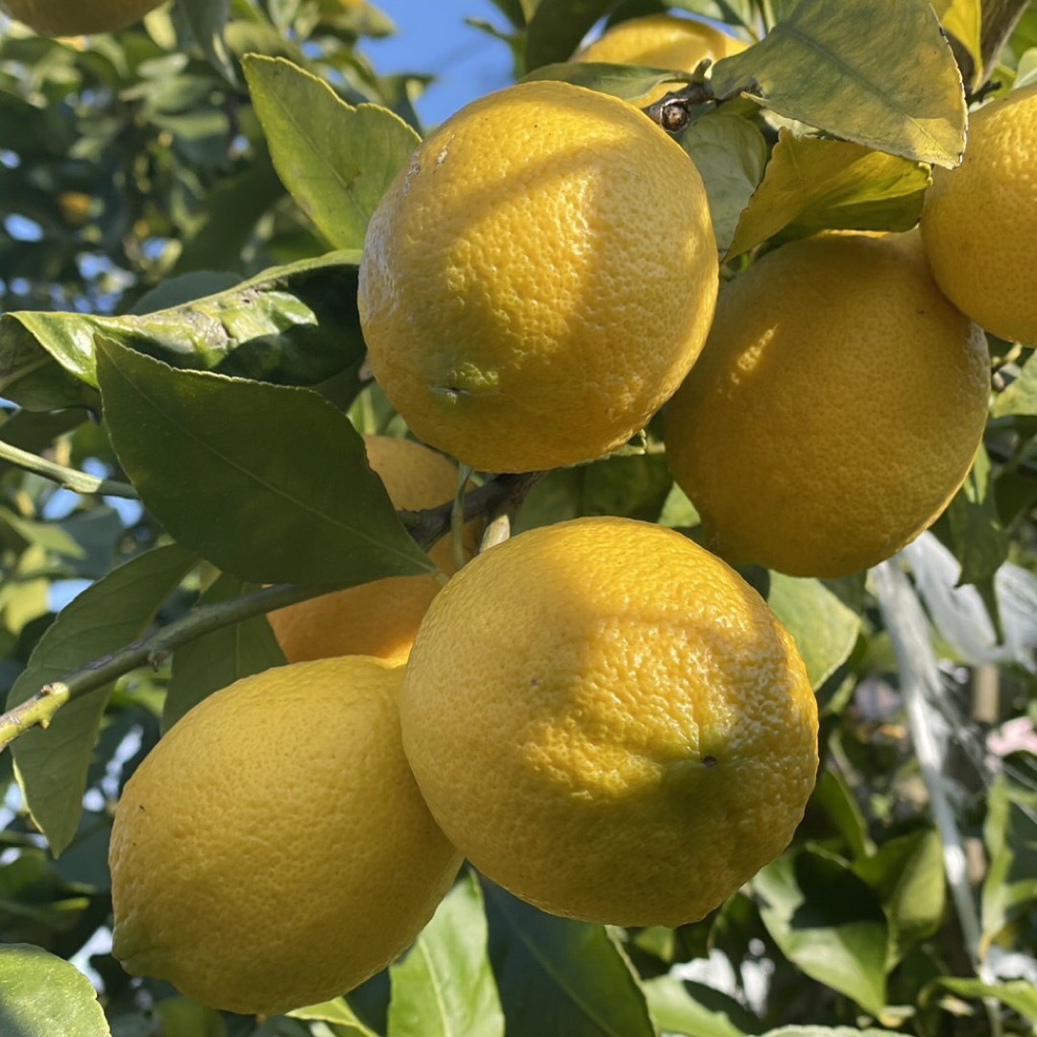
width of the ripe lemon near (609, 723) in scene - 7.0 cm.
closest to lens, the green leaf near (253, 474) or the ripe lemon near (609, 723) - The ripe lemon.
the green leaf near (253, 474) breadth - 3.7 cm.
